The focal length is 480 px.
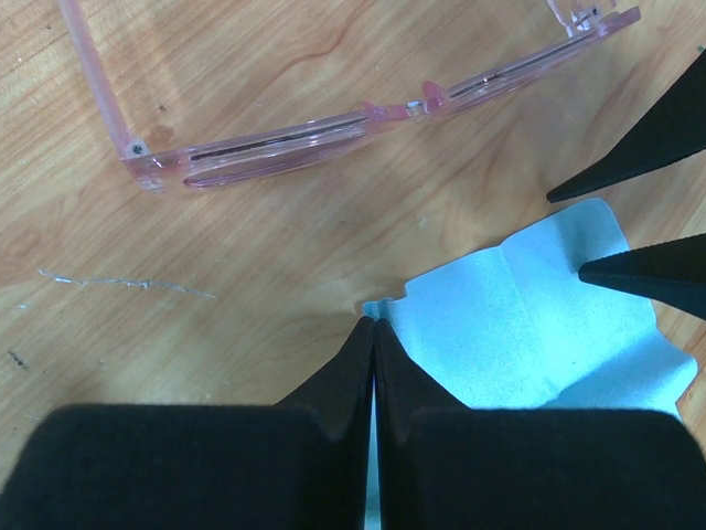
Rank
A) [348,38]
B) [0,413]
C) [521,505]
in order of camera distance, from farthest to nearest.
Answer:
[348,38] > [0,413] > [521,505]

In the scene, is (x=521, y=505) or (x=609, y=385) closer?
(x=521, y=505)

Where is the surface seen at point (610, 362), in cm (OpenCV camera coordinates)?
(9.8, 3.7, 17.5)

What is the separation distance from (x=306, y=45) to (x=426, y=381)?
0.371ft

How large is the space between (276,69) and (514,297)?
110 mm

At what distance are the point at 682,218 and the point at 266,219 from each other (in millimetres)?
166

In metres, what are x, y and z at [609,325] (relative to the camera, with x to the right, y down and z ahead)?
(0.098, 0.023, 0.176)

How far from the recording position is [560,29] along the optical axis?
175mm

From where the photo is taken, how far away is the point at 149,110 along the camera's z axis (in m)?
0.140

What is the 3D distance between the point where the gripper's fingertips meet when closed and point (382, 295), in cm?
1.3

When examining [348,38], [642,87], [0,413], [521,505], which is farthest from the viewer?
[642,87]

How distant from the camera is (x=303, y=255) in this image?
0.150 metres

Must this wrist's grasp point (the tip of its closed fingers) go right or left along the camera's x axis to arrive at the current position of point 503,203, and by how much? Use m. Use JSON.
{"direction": "right", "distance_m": 0.048}

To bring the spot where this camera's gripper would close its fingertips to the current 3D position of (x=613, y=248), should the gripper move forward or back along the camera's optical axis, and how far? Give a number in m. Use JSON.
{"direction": "forward", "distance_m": 0.029}

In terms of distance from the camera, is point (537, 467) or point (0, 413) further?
point (0, 413)

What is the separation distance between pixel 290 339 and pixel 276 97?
7.5 centimetres

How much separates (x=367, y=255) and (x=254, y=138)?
0.165ft

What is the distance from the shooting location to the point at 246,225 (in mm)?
146

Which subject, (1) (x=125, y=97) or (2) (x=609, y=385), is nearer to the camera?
(1) (x=125, y=97)

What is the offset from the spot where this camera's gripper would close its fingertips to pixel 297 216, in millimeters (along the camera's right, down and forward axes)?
(-23, -35, 1)

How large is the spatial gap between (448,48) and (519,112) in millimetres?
34

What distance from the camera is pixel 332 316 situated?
0.151 metres

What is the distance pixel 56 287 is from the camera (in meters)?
0.133

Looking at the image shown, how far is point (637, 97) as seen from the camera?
183 millimetres

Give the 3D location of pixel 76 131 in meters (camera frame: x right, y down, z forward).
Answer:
(-0.077, -0.037, 0.136)

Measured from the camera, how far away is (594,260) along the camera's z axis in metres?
0.168

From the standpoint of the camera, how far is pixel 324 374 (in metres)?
0.098
